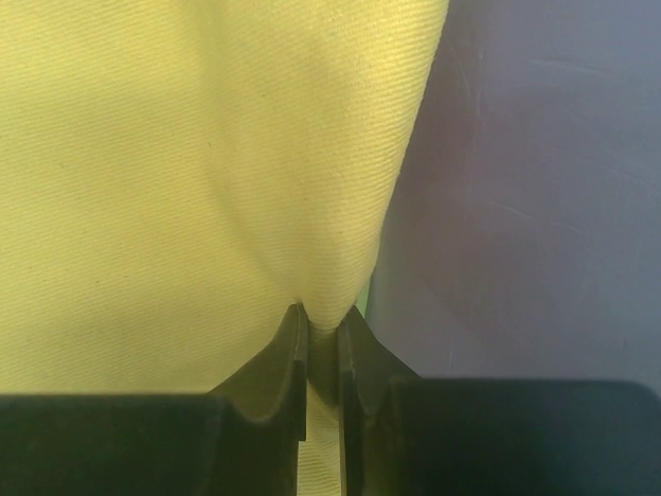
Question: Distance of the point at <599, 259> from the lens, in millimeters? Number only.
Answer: 172

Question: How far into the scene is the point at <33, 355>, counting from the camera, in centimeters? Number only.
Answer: 15.4

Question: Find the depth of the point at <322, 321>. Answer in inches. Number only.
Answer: 5.0

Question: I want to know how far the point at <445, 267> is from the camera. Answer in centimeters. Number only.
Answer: 23.9

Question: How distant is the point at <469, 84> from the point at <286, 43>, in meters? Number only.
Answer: 0.129

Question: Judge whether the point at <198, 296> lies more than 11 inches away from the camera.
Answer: nope

